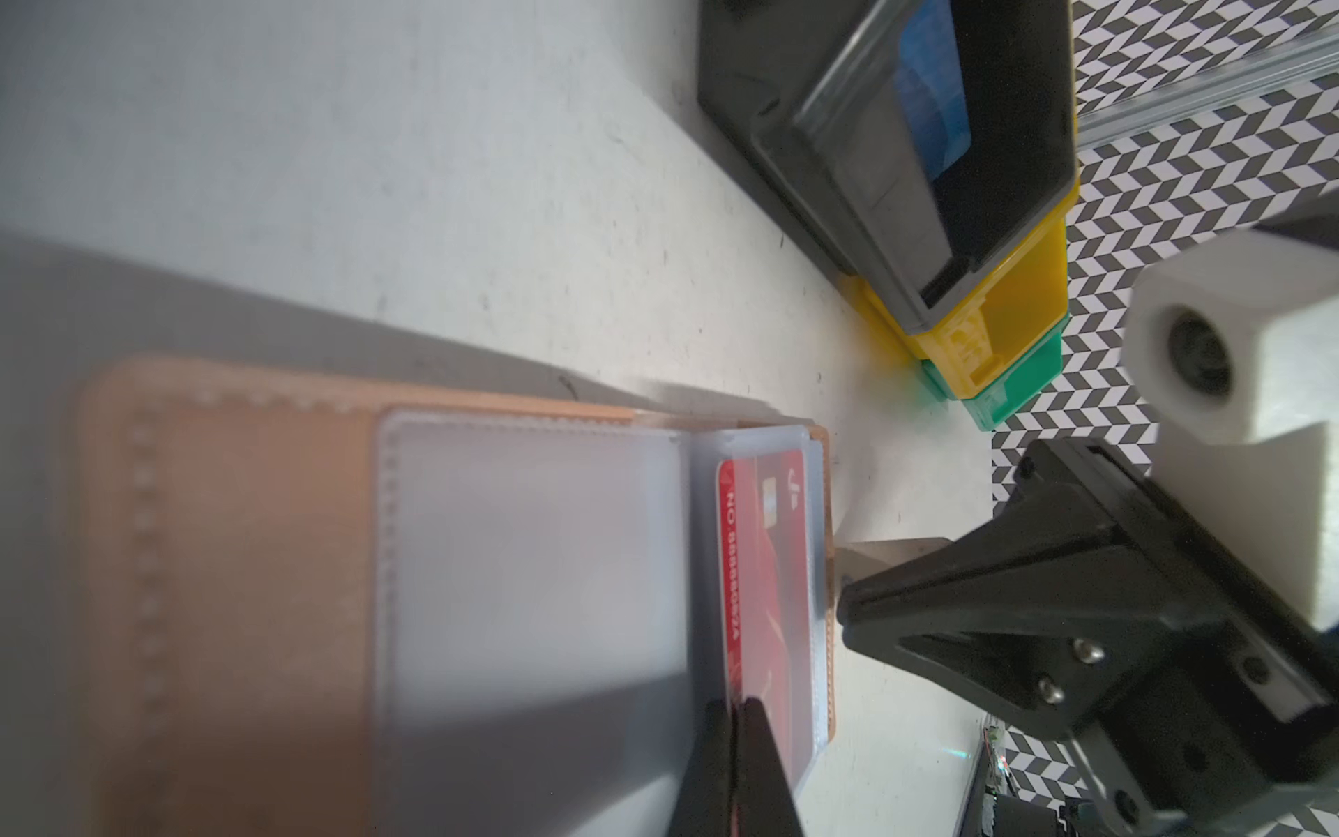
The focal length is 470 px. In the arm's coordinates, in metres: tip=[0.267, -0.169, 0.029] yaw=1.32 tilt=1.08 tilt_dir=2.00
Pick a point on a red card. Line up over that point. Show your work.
Red card: pixel (755, 612)
Where the gripper would land: (682, 703)
Error right in the image ≈ 0.020 m
Error up in the image ≈ 0.015 m
Image right, in the arm's axes = (cos(yaw), sin(yaw)) = (cos(1.32), sin(1.32)) = (0.248, 0.969)
Image up, in the arm's axes = (-sin(yaw), cos(yaw)) = (-0.969, 0.248)
Move = error right · image right + error up · image up = 0.020 · (0.248, 0.969) + 0.015 · (-0.969, 0.248) = (-0.010, 0.023) m
New position = tip + move = (0.267, -0.169) + (-0.010, 0.023) = (0.257, -0.146) m
Distance to move = √((-0.010)² + 0.023²) = 0.025 m
Lined up already (within 0.02 m)? 0.025 ≥ 0.02, so no
